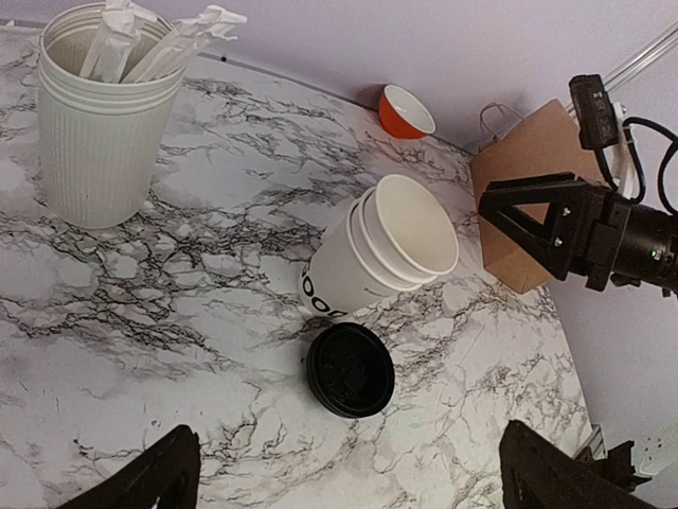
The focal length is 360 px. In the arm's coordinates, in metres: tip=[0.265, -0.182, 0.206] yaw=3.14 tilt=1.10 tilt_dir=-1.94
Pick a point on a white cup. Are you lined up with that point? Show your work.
White cup: at (337, 281)
Spot straight below the gripper: (200, 447)
Offset right in the picture ≈ 0.081 m
Offset up in the picture ≈ 0.139 m
Picture right, in the arm's axes = (cos(yaw), sin(yaw)) = (cos(3.14), sin(3.14)) = (-1.000, 0.002)
Picture up, in the arm's axes = (-sin(yaw), cos(yaw)) = (-0.002, -1.000)
Move = offset right · picture right + offset up · picture up = 0.081 · (-1.000, 0.002) + 0.139 · (-0.002, -1.000) = (-0.081, -0.139) m
Target = tip + move = (0.265, -0.182) + (-0.081, -0.139) = (0.184, -0.321) m
Length of the move = √((-0.081)² + (-0.139)²) = 0.161 m
Lined up (within 0.02 m)? 0.161 ≥ 0.02, so no
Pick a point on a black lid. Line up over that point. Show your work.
Black lid: at (350, 365)
Spot straight below the gripper: (200, 447)
Offset right in the picture ≈ 0.130 m
Offset up in the picture ≈ 0.087 m
Picture right, in the arm's axes = (cos(yaw), sin(yaw)) = (cos(3.14), sin(3.14)) = (-1.000, 0.002)
Picture up, in the arm's axes = (-sin(yaw), cos(yaw)) = (-0.002, -1.000)
Move = offset right · picture right + offset up · picture up = 0.130 · (-1.000, 0.002) + 0.087 · (-0.002, -1.000) = (-0.130, -0.087) m
Target = tip + move = (0.265, -0.182) + (-0.130, -0.087) = (0.135, -0.269) m
Length of the move = √((-0.130)² + (-0.087)²) = 0.156 m
Lined up before the move (within 0.02 m)? 0.156 ≥ 0.02, so no
